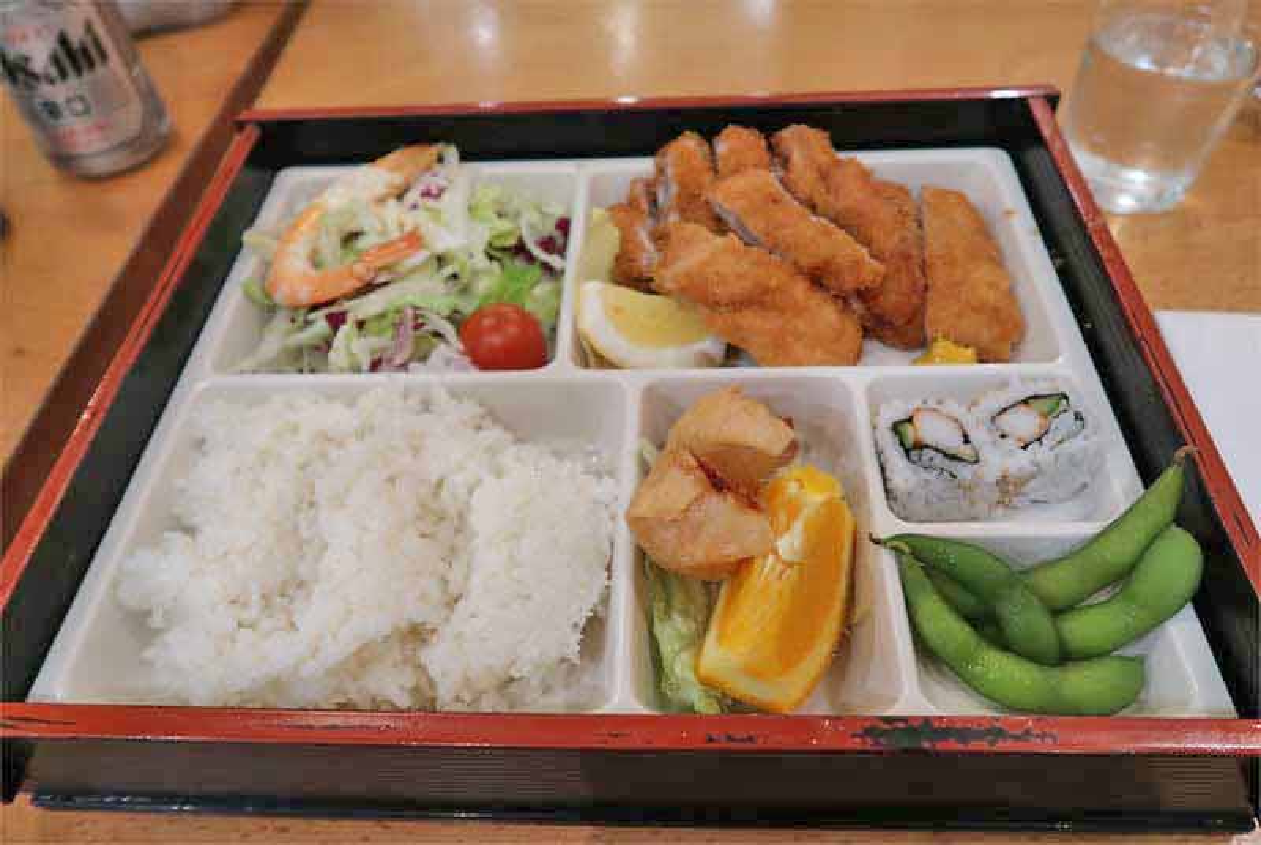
Not the length, the width: how wide is the green soybean pod near (x=1015, y=670)? Give it in millimeters. Answer: 13 millimeters
need width of the orange wedge near (x=785, y=598)
Give it in millimeters. Answer: 33 millimeters
What is the real-world size of the green soybean pod near (x=1015, y=670) at its longest? Give it in millimeters. Answer: 62 millimeters
Let me know the depth of the orange wedge near (x=785, y=598). Give it in millimeters. Answer: 291 millimeters
The panko-fried cutlet near (x=866, y=224) or the steamed rice portion near (x=372, y=558): which one is nearer the camera? Answer: the steamed rice portion
The shredded lettuce near (x=421, y=282) — real length? Give it in millimeters. Answer: 135 millimeters
What's the biggest dimension of the steamed rice portion near (x=372, y=558)? Give it in millimeters. Answer: 146 millimeters
